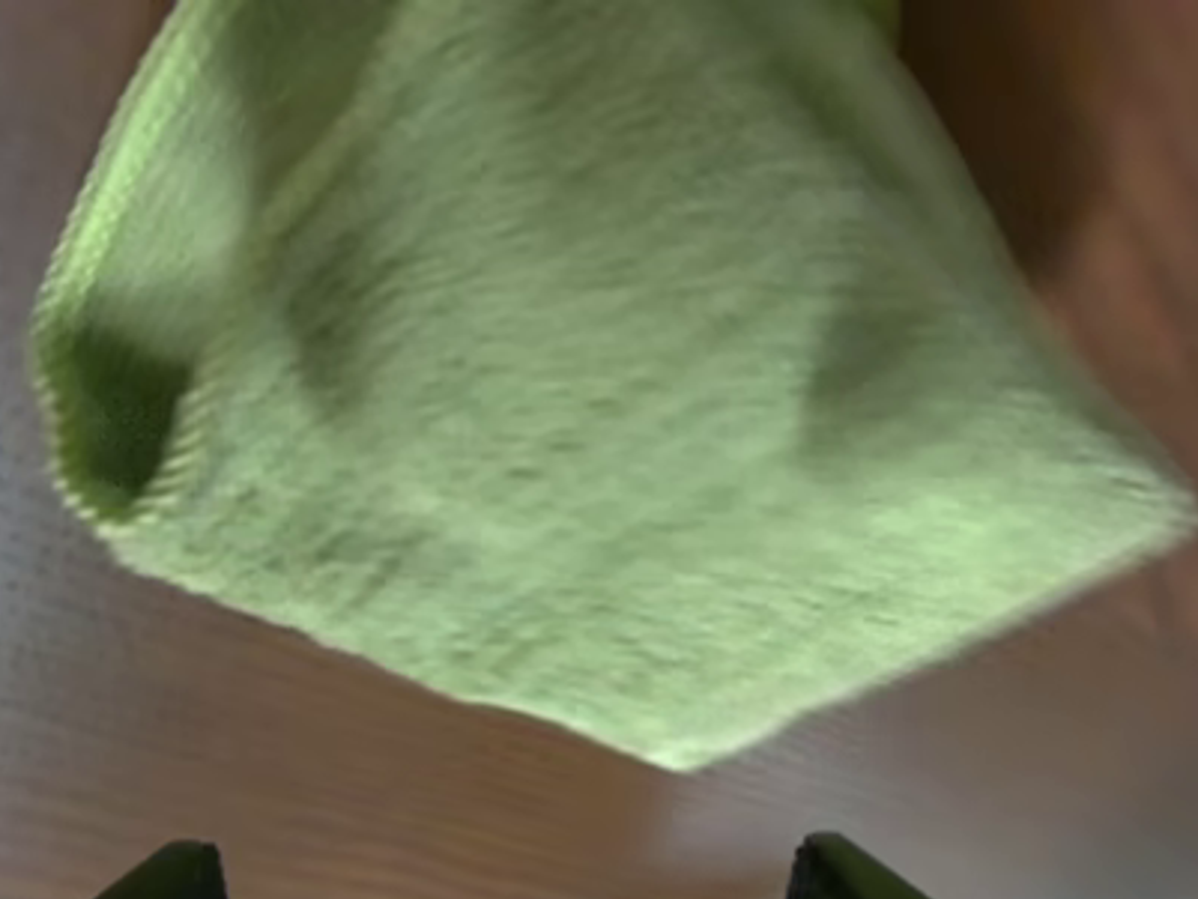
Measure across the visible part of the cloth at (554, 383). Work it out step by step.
True size ~ 13.1 cm
Endpoints: (40, 383), (1088, 383)
Apparent size = 1088 - 40 = 1048 px
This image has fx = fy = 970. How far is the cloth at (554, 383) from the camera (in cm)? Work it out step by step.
Distance from the camera = focal length * true size / apparent size = 970 * 13.1 / 1048 = 12.1 cm
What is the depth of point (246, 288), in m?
0.108
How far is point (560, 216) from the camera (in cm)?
10.3
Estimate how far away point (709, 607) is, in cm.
14.5
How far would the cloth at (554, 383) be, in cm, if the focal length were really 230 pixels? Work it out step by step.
Distance from the camera = focal length * true size / apparent size = 230 * 13.1 / 1048 = 2.9 cm
